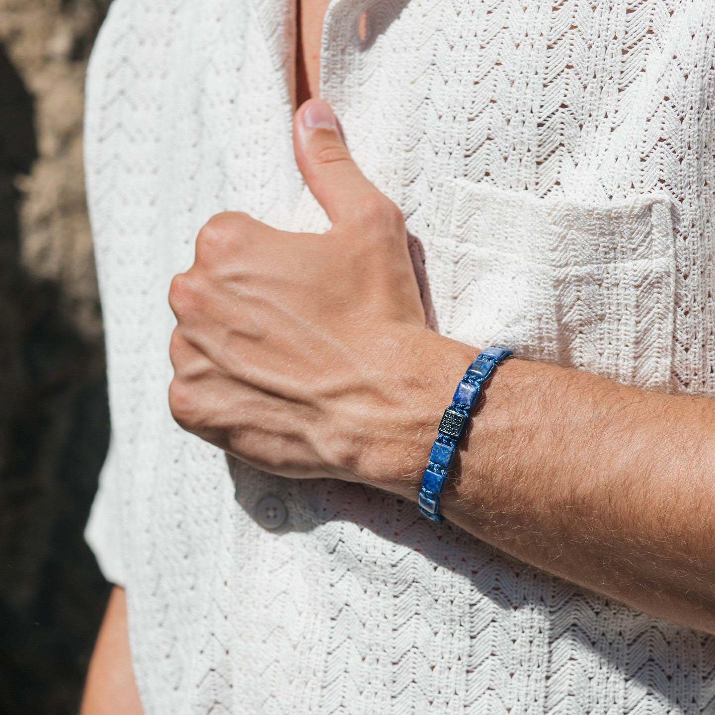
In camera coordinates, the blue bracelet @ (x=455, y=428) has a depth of 364 mm.
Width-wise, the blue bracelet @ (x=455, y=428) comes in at 9 mm.
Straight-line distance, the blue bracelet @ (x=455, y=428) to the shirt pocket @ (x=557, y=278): 72 mm.
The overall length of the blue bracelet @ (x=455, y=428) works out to 67 mm.
